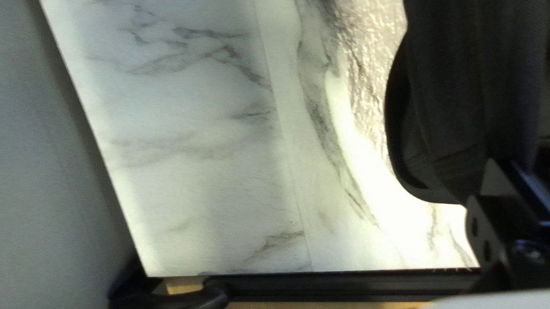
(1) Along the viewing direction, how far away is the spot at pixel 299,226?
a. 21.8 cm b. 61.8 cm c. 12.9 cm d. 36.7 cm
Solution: d
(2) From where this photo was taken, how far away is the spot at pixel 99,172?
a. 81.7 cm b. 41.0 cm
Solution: b
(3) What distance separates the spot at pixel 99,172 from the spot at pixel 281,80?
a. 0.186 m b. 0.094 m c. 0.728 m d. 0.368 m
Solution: a
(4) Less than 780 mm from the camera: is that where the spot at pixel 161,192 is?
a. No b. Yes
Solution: b
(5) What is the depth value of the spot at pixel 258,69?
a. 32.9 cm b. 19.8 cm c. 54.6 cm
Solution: a
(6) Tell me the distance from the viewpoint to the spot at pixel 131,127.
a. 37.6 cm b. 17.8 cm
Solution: a
